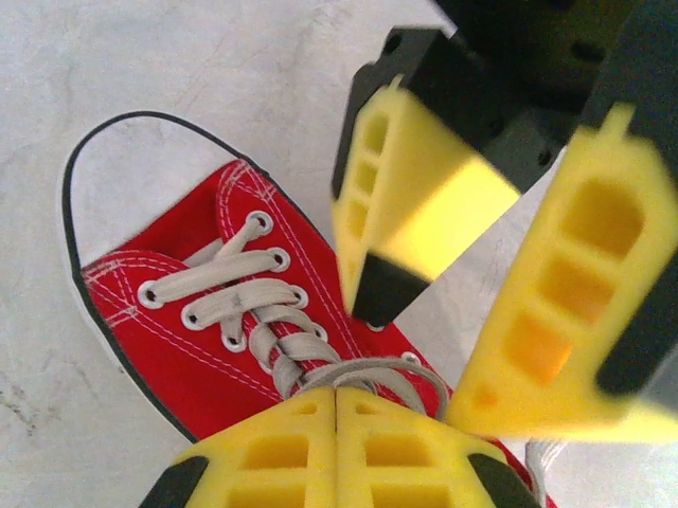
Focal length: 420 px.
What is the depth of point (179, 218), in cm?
14.8
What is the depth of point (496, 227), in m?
0.212
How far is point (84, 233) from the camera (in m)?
0.143
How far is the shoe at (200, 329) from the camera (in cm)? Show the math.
Actual size ≈ 8.3 cm
Edges: (136, 383), (317, 232)
Size in pixels = sqrt((317 - 136)^2 + (383 - 232)^2) = 236 px
Distance from the camera = focal length * actual size / size in pixels = 420 * 8.3 / 236 = 14.8 cm
